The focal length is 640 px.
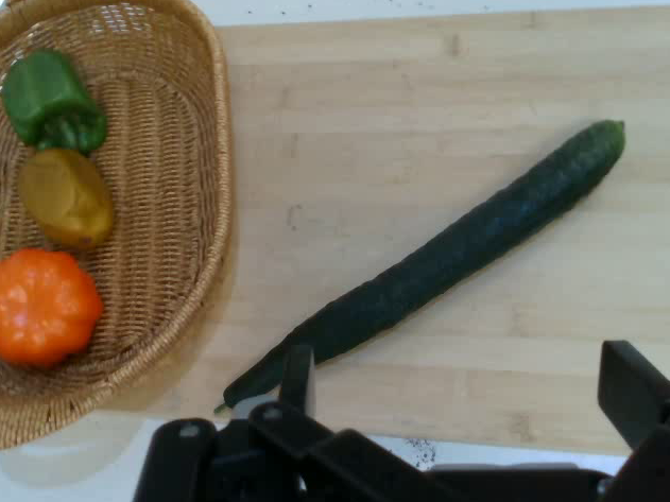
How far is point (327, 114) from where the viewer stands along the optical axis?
54.8 cm

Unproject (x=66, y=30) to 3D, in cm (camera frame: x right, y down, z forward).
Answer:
(-23.8, -19.7, 57.6)

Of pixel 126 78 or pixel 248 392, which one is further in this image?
pixel 126 78

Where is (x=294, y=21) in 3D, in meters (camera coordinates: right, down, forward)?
(-0.037, -0.212, 0.594)

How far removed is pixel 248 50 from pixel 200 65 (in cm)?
6.5

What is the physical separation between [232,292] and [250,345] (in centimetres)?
4.6

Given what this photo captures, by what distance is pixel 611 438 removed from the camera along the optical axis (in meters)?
0.409

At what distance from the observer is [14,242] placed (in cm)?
53.9

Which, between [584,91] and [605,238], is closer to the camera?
[605,238]

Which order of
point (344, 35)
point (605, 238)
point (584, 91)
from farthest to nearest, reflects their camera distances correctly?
1. point (344, 35)
2. point (584, 91)
3. point (605, 238)

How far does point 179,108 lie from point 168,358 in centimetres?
21.9

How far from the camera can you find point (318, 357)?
0.439 meters

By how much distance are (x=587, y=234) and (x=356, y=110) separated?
211mm

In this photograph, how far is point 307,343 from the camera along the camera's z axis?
1.435 ft

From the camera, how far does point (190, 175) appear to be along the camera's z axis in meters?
0.531

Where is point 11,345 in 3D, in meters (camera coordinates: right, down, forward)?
(-0.219, 0.064, 0.438)

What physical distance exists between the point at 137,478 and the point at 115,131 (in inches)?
11.48

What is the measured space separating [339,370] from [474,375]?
93mm

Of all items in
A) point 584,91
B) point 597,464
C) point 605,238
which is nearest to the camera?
point 597,464

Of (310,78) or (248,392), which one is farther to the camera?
(310,78)

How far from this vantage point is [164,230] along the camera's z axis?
51.5 cm

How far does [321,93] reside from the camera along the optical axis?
0.557 meters

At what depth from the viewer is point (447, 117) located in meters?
0.528
